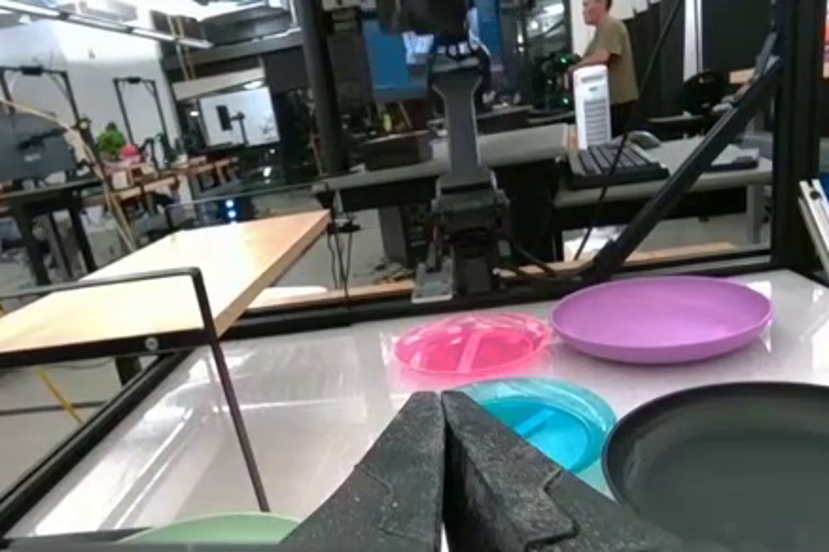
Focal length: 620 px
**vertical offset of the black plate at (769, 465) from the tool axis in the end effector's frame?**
14.8 centimeters down

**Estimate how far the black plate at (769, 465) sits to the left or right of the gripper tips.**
21.8 centimeters right

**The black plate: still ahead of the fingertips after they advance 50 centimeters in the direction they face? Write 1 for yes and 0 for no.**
0

